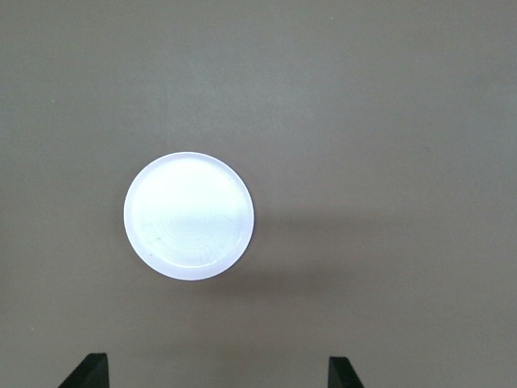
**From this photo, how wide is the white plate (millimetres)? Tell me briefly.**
Edge to edge, the white plate spans 185 millimeters.

